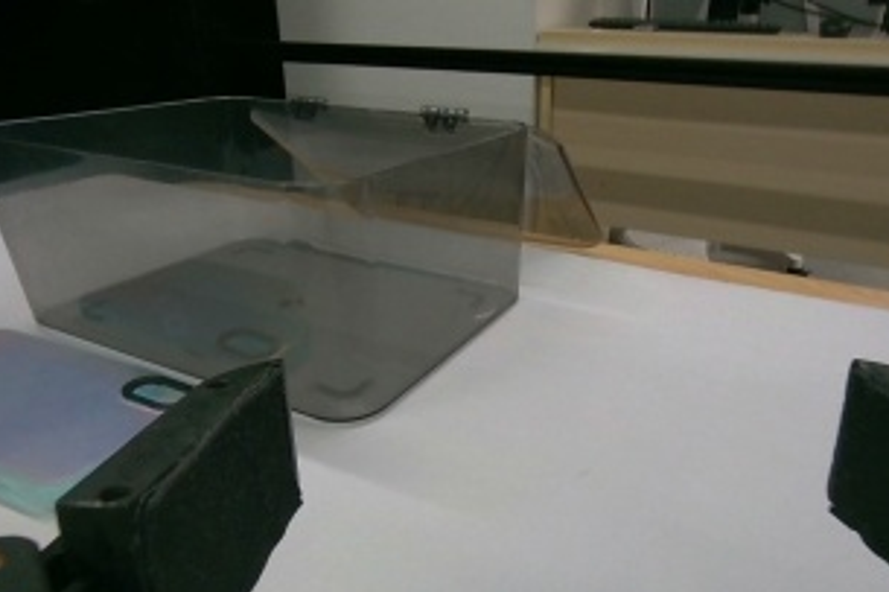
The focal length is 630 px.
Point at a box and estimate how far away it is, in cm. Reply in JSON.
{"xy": [252, 231], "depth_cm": 22.9}
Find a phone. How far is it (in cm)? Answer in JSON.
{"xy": [21, 406], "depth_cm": 26.4}
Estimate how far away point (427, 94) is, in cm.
154.3
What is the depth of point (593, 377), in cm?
29.7
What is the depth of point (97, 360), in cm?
30.2
